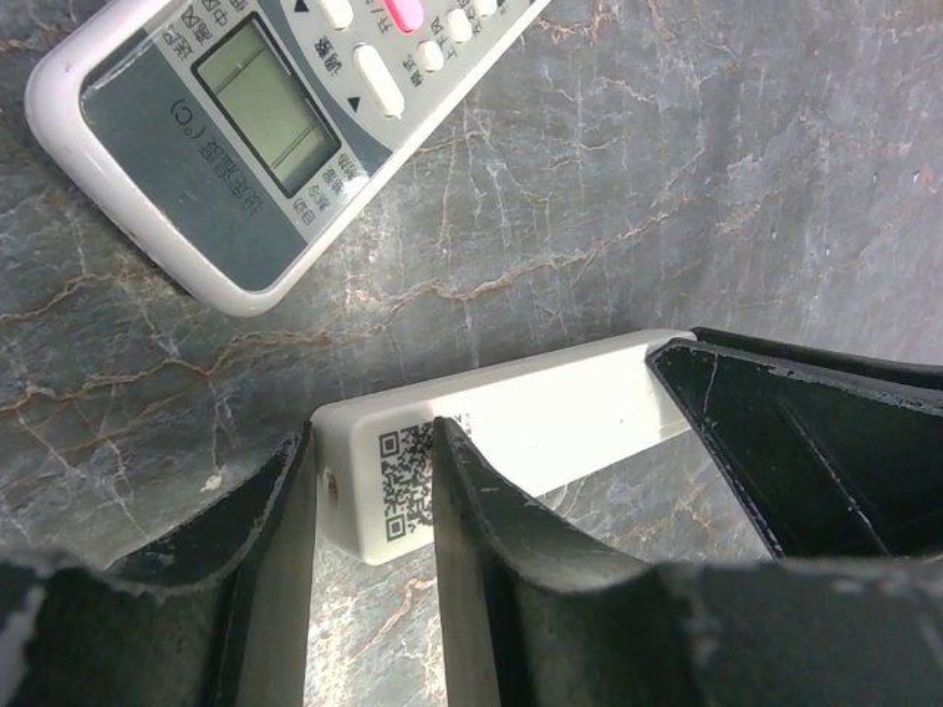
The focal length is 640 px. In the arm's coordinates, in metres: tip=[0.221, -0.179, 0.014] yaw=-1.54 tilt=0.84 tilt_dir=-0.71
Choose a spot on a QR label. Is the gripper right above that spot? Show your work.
QR label: pixel (405, 445)
Where the gripper would land: (374, 434)
Gap right in the picture: about 0.004 m
Gap up in the picture: about -0.001 m
Picture right, in the arm's axes = (cos(yaw), sin(yaw)) = (cos(-1.54), sin(-1.54)) = (0.031, -1.000)
Picture up, in the arm's axes = (-sin(yaw), cos(yaw)) = (1.000, 0.031)
Move = gap right * picture right + gap up * picture up = 0.004 * (0.031, -1.000) + (-0.001) * (1.000, 0.031) = (-0.001, -0.004) m
Target = tip + move = (0.221, -0.179) + (-0.001, -0.004) = (0.220, -0.183) m
Distance to move = sqrt((-0.001)^2 + (-0.004)^2) = 0.004 m
Lined up (within 0.02 m)? 0.004 < 0.02, so yes
